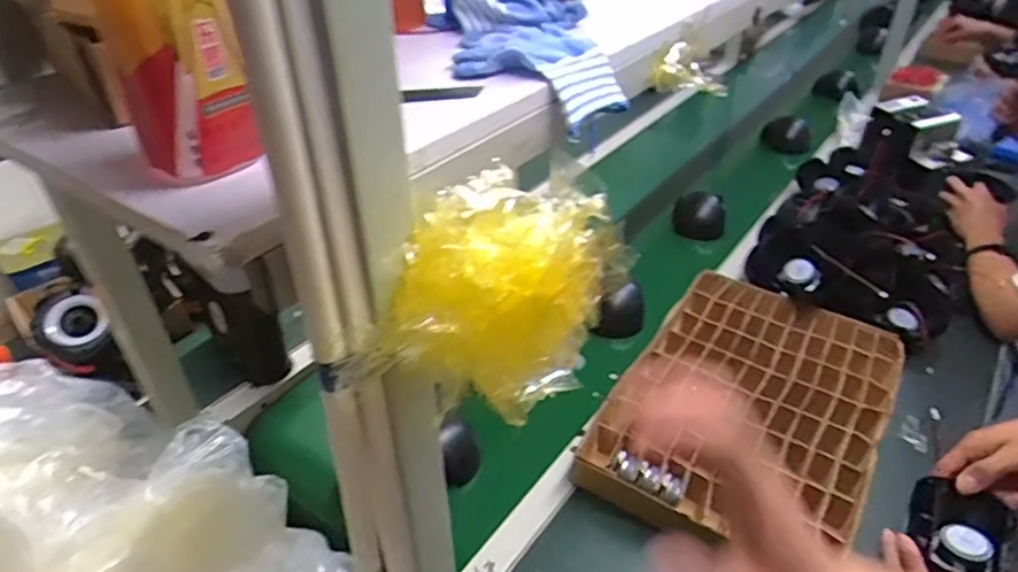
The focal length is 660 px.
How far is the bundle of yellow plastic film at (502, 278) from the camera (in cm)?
38.0
